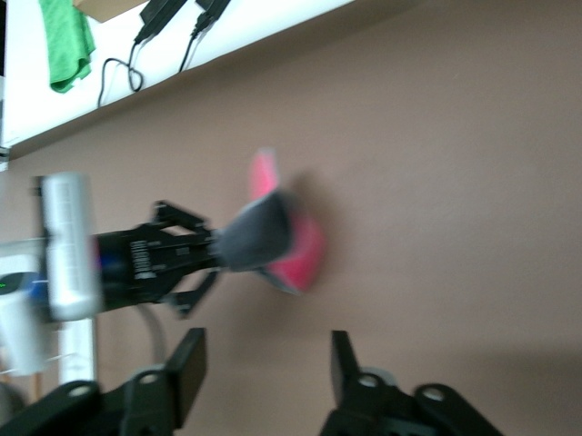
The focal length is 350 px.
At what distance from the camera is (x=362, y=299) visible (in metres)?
0.484

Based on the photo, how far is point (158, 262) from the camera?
1.091ft

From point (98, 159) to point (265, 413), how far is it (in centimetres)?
65.1

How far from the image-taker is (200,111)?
666 mm

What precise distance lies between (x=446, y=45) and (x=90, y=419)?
1.752 ft

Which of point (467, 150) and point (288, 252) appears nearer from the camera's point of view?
point (288, 252)

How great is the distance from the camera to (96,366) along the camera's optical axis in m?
0.731

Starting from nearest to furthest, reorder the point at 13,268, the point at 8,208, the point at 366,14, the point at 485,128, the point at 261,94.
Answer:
the point at 13,268, the point at 485,128, the point at 366,14, the point at 261,94, the point at 8,208

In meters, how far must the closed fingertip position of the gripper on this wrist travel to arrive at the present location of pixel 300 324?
0.373

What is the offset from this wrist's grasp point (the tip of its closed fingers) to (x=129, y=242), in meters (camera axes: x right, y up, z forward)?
(-0.143, 0.038, 0.165)

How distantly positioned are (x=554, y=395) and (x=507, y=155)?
27.0cm

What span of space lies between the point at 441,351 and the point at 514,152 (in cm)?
25.6

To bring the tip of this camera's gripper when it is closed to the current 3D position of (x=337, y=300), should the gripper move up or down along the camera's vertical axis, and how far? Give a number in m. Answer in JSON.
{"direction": "down", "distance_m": 0.055}

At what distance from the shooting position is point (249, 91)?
0.614 metres

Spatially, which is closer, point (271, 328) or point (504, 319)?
point (504, 319)

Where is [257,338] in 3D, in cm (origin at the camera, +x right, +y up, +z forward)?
(-5.6, -18.8, 55.6)

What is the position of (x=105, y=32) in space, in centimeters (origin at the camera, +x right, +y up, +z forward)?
(-45.6, 45.4, 84.3)

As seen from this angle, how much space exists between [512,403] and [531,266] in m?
0.156

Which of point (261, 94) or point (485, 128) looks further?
point (261, 94)

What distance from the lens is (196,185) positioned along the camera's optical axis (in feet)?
2.132

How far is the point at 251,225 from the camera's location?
318 millimetres

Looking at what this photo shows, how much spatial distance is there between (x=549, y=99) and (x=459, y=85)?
101 mm

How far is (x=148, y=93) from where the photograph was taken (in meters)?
0.742

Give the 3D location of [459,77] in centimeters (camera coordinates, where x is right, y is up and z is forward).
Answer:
(21.6, 18.4, 45.3)

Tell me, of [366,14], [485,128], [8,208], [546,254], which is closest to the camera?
[546,254]

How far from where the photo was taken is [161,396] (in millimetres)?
106

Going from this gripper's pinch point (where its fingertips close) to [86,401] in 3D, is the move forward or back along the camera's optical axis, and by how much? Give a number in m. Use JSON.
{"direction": "back", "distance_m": 0.061}
